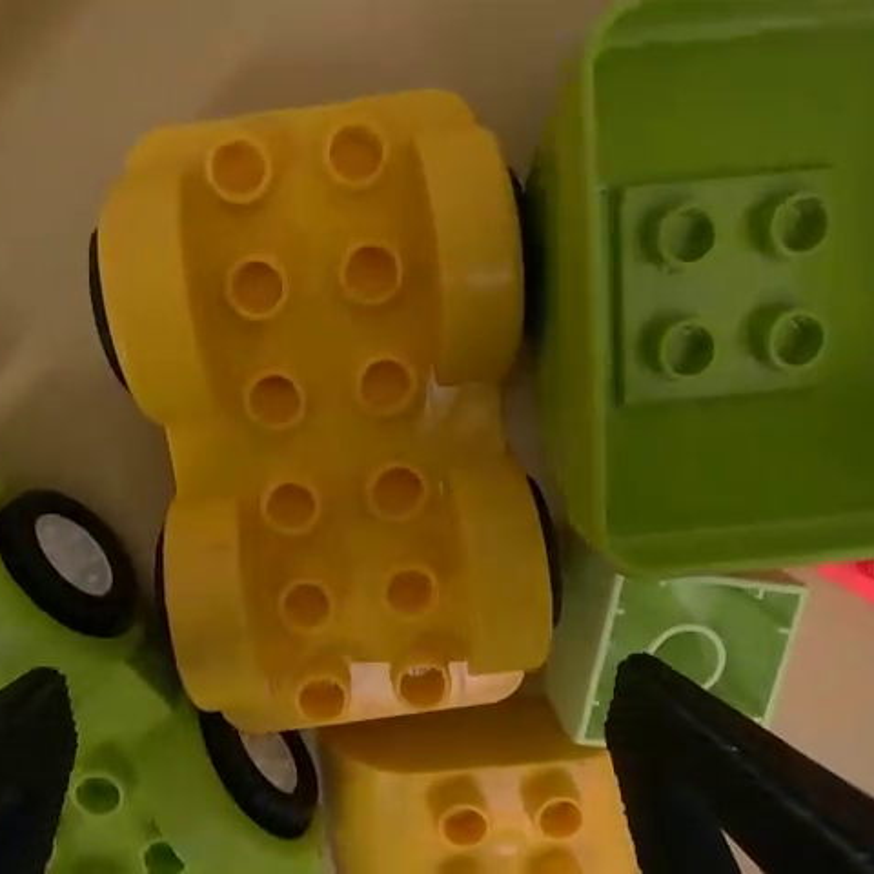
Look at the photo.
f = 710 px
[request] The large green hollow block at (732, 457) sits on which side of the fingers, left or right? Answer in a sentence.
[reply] To line up with the large green hollow block at (732, 457), the gripper must shift right.
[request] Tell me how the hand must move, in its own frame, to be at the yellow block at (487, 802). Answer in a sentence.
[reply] In the tool frame, the offset from the fingertips to the yellow block at (487, 802) is 0.026 metres to the right, 0.039 metres down and 0.014 metres forward.
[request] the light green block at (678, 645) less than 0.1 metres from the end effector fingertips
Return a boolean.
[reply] True
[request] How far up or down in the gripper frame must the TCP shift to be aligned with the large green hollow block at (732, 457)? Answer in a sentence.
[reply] In the tool frame, the large green hollow block at (732, 457)'s up/down displacement from the approach line is 0.027 metres up.
